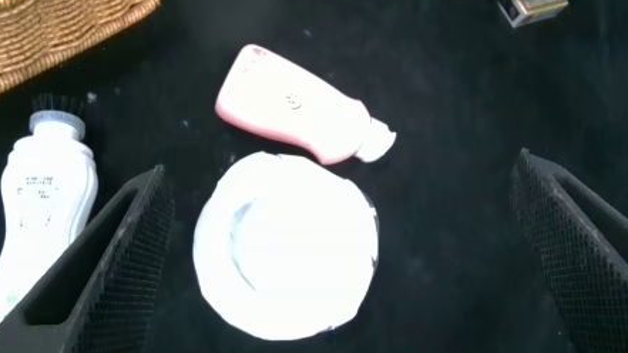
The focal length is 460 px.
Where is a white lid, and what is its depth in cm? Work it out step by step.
Position in the image: (378, 141)
Edge pixels: (367, 161), (385, 124)
Apparent span = √((385 - 367)² + (161 - 124)²) = 41 px
True span ≈ 2.8 cm
Depth = focal length · true span / apparent span = 460 · 2.8 / 41 = 31.4 cm
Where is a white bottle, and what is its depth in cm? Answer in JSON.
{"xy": [49, 184], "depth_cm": 21.5}
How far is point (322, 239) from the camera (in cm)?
25.2
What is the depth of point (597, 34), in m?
0.45
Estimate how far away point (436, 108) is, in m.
0.35
